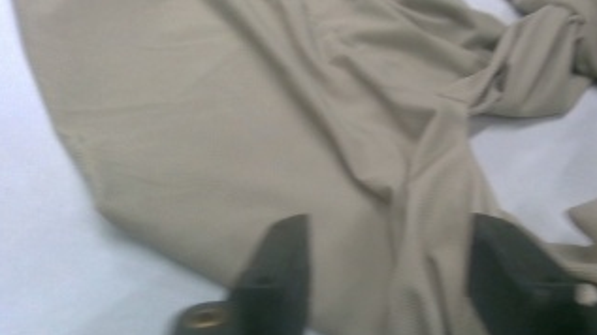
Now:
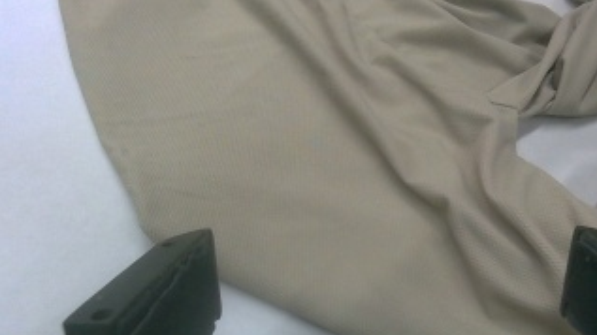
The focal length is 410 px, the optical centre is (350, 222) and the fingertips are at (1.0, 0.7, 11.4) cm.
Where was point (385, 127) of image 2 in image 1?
[340, 123]
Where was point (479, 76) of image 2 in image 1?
[431, 77]
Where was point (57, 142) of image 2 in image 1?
[8, 128]
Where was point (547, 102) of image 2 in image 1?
[493, 102]
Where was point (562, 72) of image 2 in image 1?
[507, 76]
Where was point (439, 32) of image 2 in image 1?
[395, 35]
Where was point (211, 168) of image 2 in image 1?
[170, 156]
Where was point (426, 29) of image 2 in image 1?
[383, 30]
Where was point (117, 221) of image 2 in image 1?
[74, 206]
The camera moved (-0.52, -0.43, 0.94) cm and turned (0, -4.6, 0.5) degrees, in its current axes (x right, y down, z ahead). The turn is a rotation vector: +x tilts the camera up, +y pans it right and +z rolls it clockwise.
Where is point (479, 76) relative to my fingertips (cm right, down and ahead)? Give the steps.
Same point in image 1: (431, 77)
Lens distortion: small
Corrected for the turn = (431, 77) rotated by (0, 4.6, -0.5) degrees = (465, 73)
Parallax in x = 465 - 479 = -14 px
Pixels from centre = 465 - 350 = 115 px
Depth = (focal length * move right - pixels from centre * move ahead) / parallax = (410 * (-0.52) - 115 * 0.94) / (-14) = (-213.2 - 108.1) / (-14) = -321.3 / (-14) = 22.9 cm
Right of the camera = (x - centre x) * depth / focal length = (479 - 350) * 22.9 / 410 = 7.2 cm
Down from the camera = (y - centre y) * depth / focal length = (76 - 222) * 22.9 / 410 = -8.2 cm
Offset = (right, down, depth) - fingertips = (7.2, -8.2, 22.9) - (1.0, 0.7, 11.4) = (6.2, -8.9, 11.5) cm
Is that point where the fingertips would close? no
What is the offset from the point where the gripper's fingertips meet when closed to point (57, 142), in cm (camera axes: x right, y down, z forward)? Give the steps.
Same point in image 1: (8, 128)
Lens distortion: small
Corrected for the turn = (8, 128) rotated by (0, 4.6, -0.5) degrees = (60, 136)
Parallax in y = 136 - 142 = -6 px, too small to triangulate
Depth by eye: about 16.9 cm
Right of the camera: about -12.2 cm
Down from the camera: about -3.4 cm
Offset = (right, down, depth) - fingertips = (-12.2, -3.4, 16.9) - (1.0, 0.7, 11.4) = (-13.2, -4.1, 5.5) cm
Is that point where the fingertips would close? no
